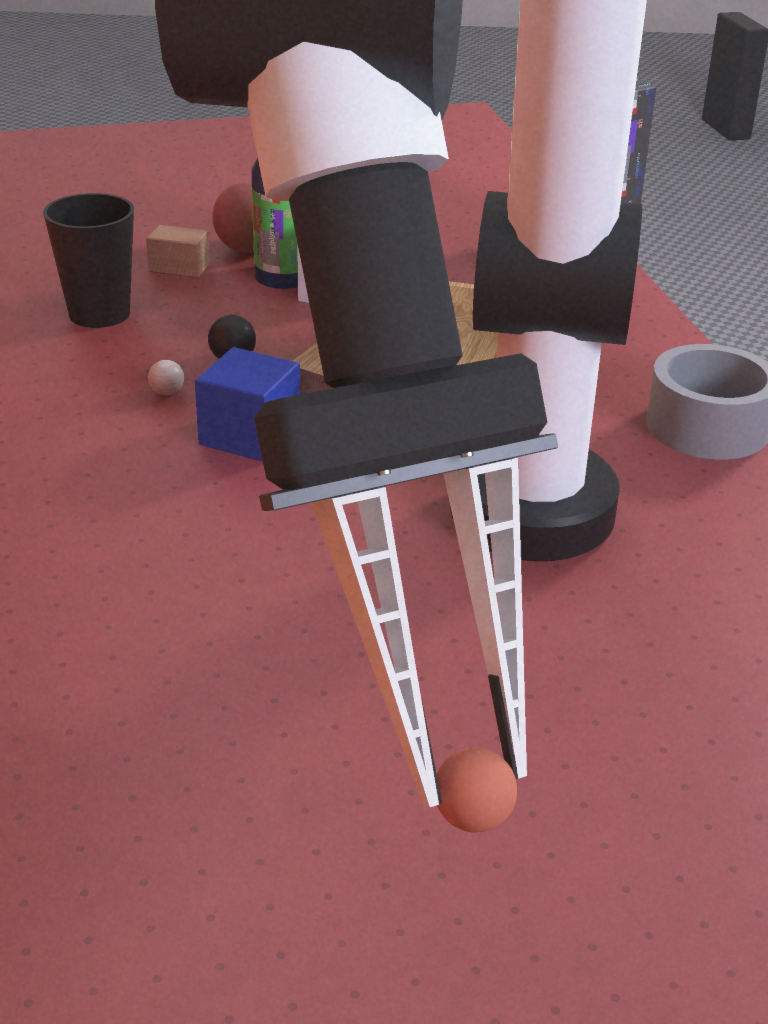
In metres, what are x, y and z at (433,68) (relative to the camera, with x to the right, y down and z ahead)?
(0.017, -0.151, 0.475)

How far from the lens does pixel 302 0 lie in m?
0.47

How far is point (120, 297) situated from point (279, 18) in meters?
0.76

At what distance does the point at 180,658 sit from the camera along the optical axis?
852 millimetres

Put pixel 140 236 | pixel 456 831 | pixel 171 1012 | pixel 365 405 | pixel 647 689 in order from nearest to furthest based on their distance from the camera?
1. pixel 365 405
2. pixel 171 1012
3. pixel 456 831
4. pixel 647 689
5. pixel 140 236

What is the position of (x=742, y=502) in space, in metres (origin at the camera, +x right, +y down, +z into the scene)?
(0.259, -0.007, 1.008)

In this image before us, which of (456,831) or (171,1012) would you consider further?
(456,831)

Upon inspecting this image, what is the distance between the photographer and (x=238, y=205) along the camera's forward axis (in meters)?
1.30

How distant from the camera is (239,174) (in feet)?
4.96

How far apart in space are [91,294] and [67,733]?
50.4 cm

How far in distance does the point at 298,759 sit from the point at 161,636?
5.48 inches

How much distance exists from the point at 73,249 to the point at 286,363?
0.796 ft

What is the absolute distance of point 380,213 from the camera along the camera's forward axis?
486mm

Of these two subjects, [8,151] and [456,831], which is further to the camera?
[8,151]

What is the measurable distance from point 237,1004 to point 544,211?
466 millimetres

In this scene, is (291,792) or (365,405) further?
(291,792)

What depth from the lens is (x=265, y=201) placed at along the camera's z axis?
123.7 cm

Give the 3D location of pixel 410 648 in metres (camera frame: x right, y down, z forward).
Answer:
(0.010, 0.050, 0.509)

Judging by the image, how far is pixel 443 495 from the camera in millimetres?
1006

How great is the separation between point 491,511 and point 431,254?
10.4 cm

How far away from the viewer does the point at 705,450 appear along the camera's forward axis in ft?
3.45

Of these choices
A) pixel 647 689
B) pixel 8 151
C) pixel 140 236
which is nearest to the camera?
pixel 647 689

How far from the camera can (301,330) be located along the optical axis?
121.4 centimetres
